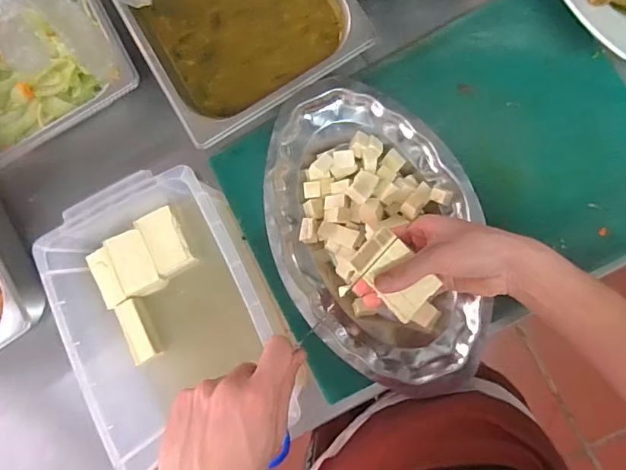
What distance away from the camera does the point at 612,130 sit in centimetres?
59.8

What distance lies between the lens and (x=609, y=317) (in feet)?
1.263

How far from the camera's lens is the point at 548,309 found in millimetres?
418

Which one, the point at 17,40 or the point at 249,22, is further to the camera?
the point at 249,22

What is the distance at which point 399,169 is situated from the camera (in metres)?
0.612

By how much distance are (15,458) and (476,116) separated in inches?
32.40

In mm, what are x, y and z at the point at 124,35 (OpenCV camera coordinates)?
(-260, -277, 654)

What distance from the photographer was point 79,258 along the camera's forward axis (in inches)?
25.25

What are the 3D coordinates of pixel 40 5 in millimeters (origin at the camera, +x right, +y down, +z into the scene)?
(-189, -160, 329)

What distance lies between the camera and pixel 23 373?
728mm

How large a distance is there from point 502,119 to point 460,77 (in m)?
0.080

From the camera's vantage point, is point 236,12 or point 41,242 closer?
point 41,242

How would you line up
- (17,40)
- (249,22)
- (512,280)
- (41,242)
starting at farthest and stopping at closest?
(249,22) > (41,242) > (512,280) > (17,40)

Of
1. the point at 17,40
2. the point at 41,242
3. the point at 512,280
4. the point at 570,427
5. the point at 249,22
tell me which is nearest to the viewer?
the point at 17,40

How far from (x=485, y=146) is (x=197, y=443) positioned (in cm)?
50.0

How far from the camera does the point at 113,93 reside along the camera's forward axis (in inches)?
25.80

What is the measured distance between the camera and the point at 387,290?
44.0 cm

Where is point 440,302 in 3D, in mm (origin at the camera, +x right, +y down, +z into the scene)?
(162, 83, 614)

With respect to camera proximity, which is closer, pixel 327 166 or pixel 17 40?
pixel 17 40

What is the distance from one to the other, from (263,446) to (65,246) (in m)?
0.387

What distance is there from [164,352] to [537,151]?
1.878 ft

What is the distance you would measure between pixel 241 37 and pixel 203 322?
408 millimetres

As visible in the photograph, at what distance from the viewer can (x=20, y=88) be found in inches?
27.57
